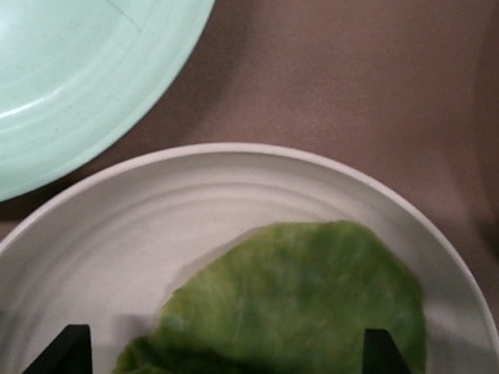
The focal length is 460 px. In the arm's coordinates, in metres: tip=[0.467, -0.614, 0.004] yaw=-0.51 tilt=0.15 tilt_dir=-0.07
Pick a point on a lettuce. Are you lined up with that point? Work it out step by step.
Lettuce: pixel (279, 326)
Spot straight below the gripper: (228, 351)
Error right in the picture ≈ 0.017 m
Error up in the picture ≈ 0.011 m
Picture right, in the arm's axes = (cos(yaw), sin(yaw)) = (cos(-0.51), sin(-0.51)) = (0.873, -0.488)
Picture up, in the arm's axes = (-sin(yaw), cos(yaw)) = (0.488, 0.873)
Move = error right × picture right + error up × picture up = 0.017 × (0.873, -0.488) + 0.011 × (0.488, 0.873) = (0.020, 0.001) m
New position = tip + move = (0.467, -0.614) + (0.020, 0.001) = (0.487, -0.613) m
Distance to move = √(0.020² + 0.001²) = 0.02002 m
Lined up (within 0.02 m)? 0.02002 ≥ 0.02, so no
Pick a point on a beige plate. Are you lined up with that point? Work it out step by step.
Beige plate: pixel (230, 173)
Spot straight below the gripper: (228, 351)
Error right in the picture ≈ 0.001 m
Error up in the picture ≈ 0.064 m
Picture right, in the arm's axes = (cos(yaw), sin(yaw)) = (cos(-0.51), sin(-0.51)) = (0.873, -0.488)
Picture up, in the arm's axes = (-sin(yaw), cos(yaw)) = (0.488, 0.873)
Move = error right × picture right + error up × picture up = 0.001 × (0.873, -0.488) + 0.064 × (0.488, 0.873) = (0.032, 0.055) m
New position = tip + move = (0.467, -0.614) + (0.032, 0.055) = (0.499, -0.559) m
Distance to move = √(0.032² + 0.055²) = 0.064 m
Lined up (within 0.02 m)? 0.064 ≥ 0.02, so no
